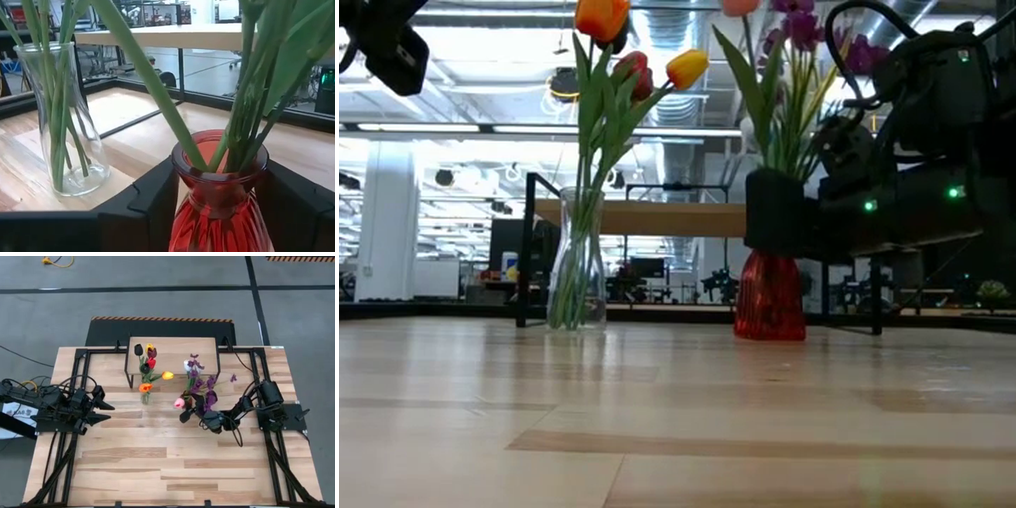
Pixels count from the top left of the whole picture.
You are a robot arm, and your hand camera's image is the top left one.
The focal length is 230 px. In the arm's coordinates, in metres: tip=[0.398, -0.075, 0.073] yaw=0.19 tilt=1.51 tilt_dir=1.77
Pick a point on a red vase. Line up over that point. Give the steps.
Red vase: pixel (220, 198)
Going straight down, the gripper lands at: (216, 163)
Offset right in the image ≈ -0.001 m
Offset up in the image ≈ -0.026 m
Image right, in the arm's axes = (cos(yaw), sin(yaw)) = (cos(0.19), sin(0.19)) = (0.982, 0.189)
Image up, in the arm's axes = (-sin(yaw), cos(yaw)) = (-0.189, 0.982)
Move = offset right × image right + offset up × image up = -0.001 × (0.982, 0.189) + (-0.026) × (-0.189, 0.982) = (0.004, -0.026) m
Goal = tip + move = (0.398, -0.075) + (0.004, -0.026) = (0.402, -0.101) m
Distance to move = √(0.004² + (-0.026)²) = 0.026 m
Lined up before the move (within 0.02 m)? 0.026 ≥ 0.02, so no
